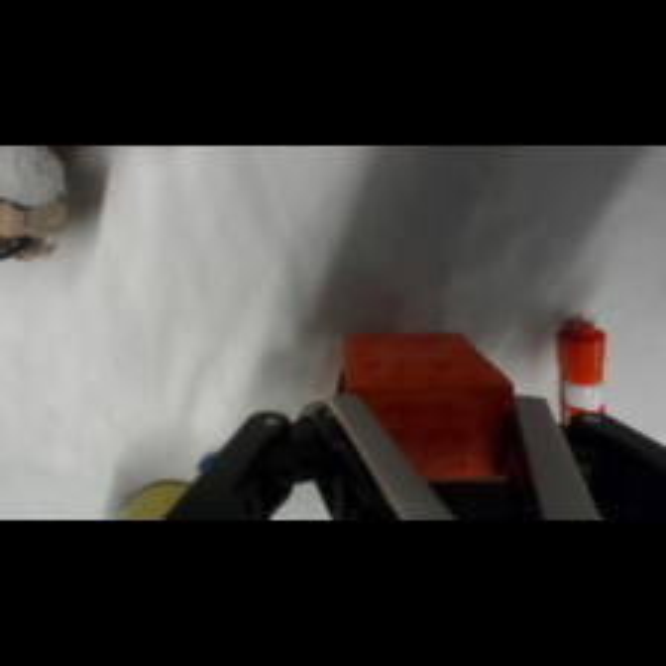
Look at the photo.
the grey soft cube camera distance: not in the image
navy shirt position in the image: no navy shirt in view
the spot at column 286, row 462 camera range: 10.6 centimeters
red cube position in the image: column 429, row 399
